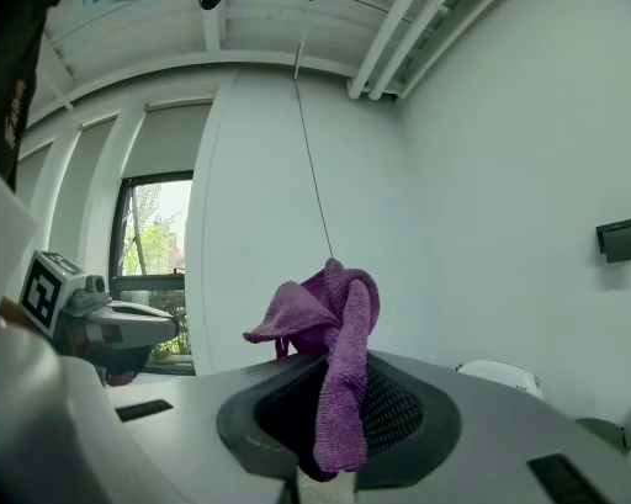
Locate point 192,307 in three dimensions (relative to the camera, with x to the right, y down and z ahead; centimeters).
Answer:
(-63.5, 27.8, 86.6)

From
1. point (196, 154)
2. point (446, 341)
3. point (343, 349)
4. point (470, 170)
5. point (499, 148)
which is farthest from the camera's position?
point (196, 154)

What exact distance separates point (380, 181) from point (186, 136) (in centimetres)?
151.0

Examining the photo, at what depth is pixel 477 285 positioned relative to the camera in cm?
81.7

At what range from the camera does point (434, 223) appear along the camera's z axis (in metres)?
1.148

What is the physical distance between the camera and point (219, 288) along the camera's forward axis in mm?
922

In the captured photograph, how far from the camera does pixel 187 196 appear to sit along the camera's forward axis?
4.060 ft

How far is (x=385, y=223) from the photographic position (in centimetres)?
117.7

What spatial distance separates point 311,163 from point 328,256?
615 millimetres

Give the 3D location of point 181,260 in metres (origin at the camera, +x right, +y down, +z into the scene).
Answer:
(-0.930, 0.055, 1.176)

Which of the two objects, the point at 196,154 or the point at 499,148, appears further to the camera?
the point at 196,154

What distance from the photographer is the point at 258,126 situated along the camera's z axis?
111.5 cm

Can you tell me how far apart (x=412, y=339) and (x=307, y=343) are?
4.250 feet

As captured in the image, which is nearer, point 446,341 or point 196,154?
point 446,341

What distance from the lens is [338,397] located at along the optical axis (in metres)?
0.068

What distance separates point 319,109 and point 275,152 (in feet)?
1.830

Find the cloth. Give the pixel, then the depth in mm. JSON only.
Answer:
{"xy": [328, 311], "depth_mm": 104}

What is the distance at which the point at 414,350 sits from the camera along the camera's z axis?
1071 millimetres
